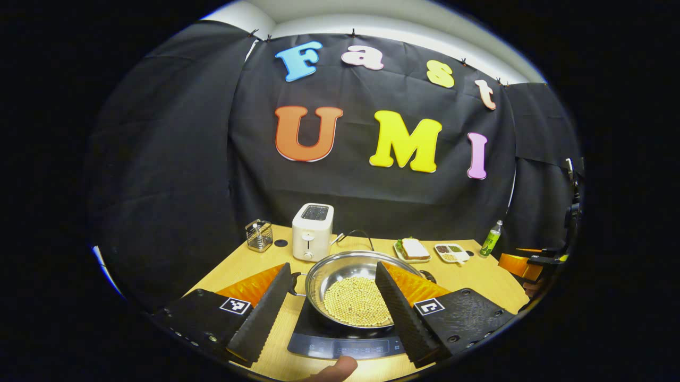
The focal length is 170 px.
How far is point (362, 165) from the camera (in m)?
0.727
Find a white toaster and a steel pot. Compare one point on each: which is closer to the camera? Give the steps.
White toaster: at (313, 231), depth ≈ 47.5 cm
Steel pot: at (353, 270), depth ≈ 39.5 cm
Comparison: 39.5 < 47.5
Answer: steel pot
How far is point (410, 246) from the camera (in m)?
0.592
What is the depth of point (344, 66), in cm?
61.5
